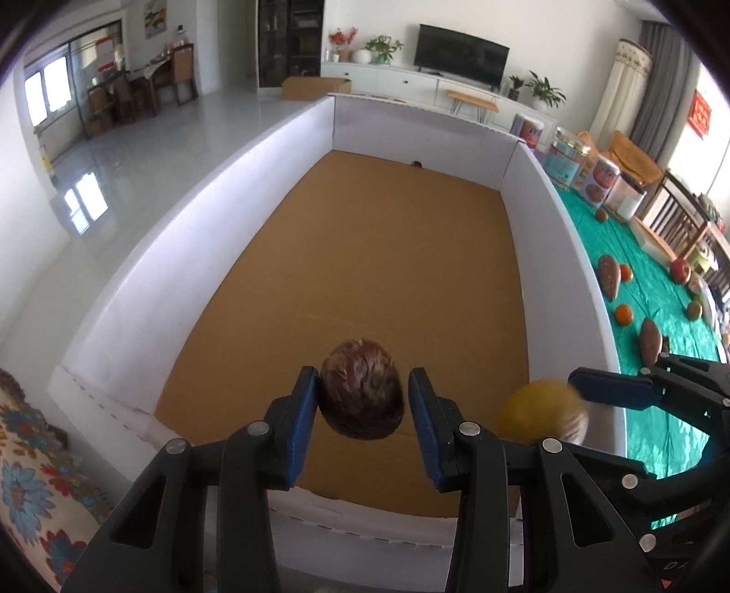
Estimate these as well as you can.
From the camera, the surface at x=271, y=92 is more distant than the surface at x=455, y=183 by 2066 millimeters.
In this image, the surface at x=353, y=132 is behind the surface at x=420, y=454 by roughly 216 millimeters.
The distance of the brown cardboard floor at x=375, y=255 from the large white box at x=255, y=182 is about 139 millimeters.
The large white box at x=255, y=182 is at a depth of 241 millimeters.
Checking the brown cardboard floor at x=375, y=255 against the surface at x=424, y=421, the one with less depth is the surface at x=424, y=421.
